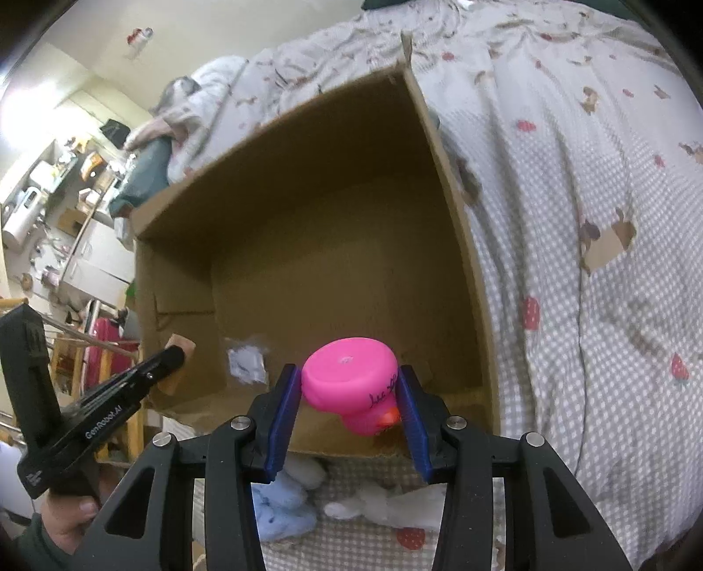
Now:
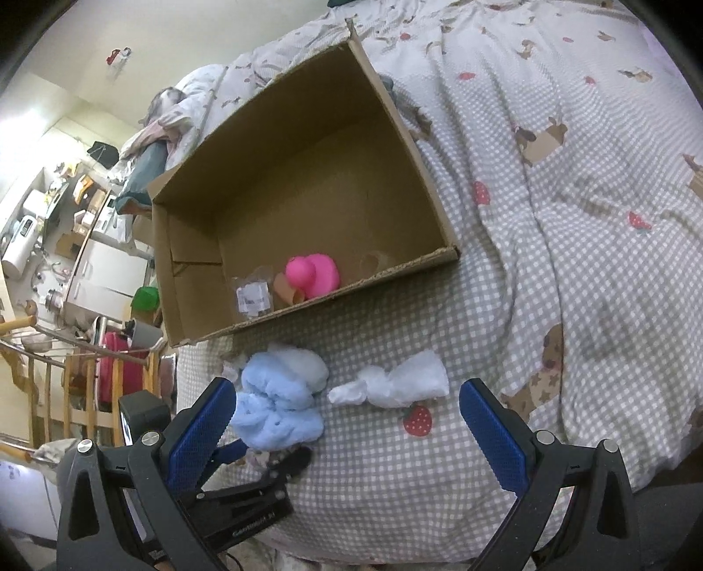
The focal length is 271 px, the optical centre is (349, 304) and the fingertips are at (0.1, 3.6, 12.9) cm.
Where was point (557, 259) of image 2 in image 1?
[591, 411]
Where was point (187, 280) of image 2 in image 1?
[173, 335]
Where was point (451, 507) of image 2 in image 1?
out of view
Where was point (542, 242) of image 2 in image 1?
[581, 384]
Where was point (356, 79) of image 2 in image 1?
[404, 119]
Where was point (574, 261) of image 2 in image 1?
[607, 414]
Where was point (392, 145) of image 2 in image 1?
[434, 216]
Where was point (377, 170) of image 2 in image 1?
[411, 246]
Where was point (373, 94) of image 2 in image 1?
[425, 144]
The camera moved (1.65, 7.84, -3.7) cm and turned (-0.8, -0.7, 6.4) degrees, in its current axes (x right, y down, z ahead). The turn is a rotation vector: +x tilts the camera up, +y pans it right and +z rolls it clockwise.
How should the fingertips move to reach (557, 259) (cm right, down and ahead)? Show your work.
Same point in image 1: (591, 411)
Lens distortion: too large to triangulate
Depth: about 14.4 cm
Right of the camera: about 14.3 cm
Down from the camera: about -3.1 cm
Offset = (right, down, depth) - fingertips = (14.3, -3.1, 14.4) - (0.1, 3.6, 12.9) = (14.2, -6.7, 1.5) cm
Would the fingertips close on that exact spot? no
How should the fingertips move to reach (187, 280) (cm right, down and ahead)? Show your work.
Same point in image 1: (173, 335)
Lens distortion: too large to triangulate
Depth: about 28.4 cm
Right of the camera: about -19.6 cm
Down from the camera: about -2.9 cm
Offset = (right, down, depth) - fingertips = (-19.6, -2.9, 28.4) - (0.1, 3.6, 12.9) = (-19.7, -6.5, 15.5) cm
Would the fingertips close on that exact spot? no
